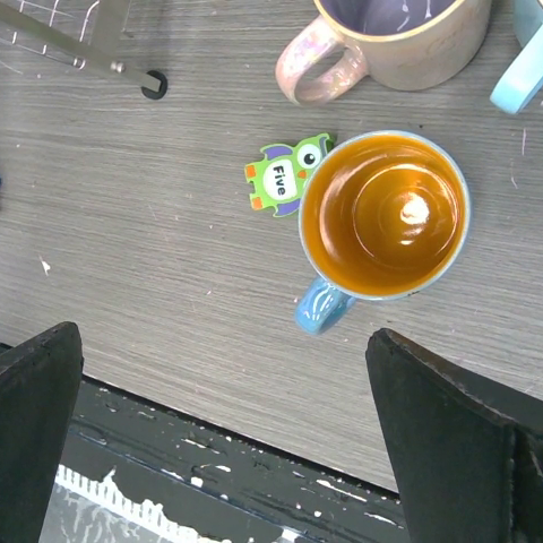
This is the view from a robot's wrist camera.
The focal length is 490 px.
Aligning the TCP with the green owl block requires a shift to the right.
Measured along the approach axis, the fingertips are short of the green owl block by 21.2cm.
